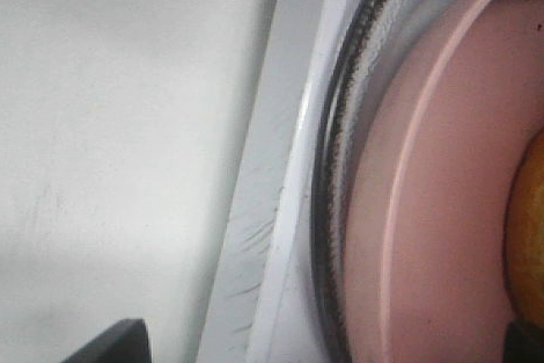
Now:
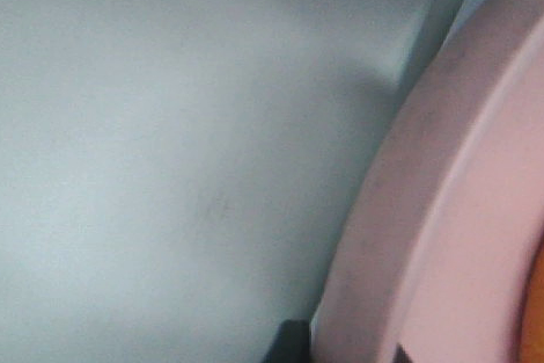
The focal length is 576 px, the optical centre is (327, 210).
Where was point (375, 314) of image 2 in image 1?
moved
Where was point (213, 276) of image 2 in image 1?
[64, 290]
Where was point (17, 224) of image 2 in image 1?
out of view
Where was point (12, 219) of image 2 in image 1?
out of view
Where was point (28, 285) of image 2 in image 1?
out of view
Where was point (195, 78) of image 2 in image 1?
out of view
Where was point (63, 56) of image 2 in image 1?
out of view
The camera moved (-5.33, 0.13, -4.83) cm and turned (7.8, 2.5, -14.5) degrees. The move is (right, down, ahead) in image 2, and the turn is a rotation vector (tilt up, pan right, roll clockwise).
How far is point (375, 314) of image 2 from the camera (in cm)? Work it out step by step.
Match in image 1: it moved, so can't triangulate
Depth: about 7.8 cm
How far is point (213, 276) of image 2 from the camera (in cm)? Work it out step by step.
Match in image 1: (64, 290)
Lens distortion: small
Without the rotation = (64, 290) rotated by (-7.8, -2.5, 14.5) degrees = (5, 298)
Disparity in x = 5 - 213 = -208 px
Pixels from centre = 5 - 327 = -322 px
Depth = (focal length * move right - pixels from centre * move ahead) / disparity = (576 * (-5.33) - (-322) * (-4.83)) / (-208) = (-3070.08 - 1555.26) / (-208) = -4625.34 / (-208) = 22.2 cm
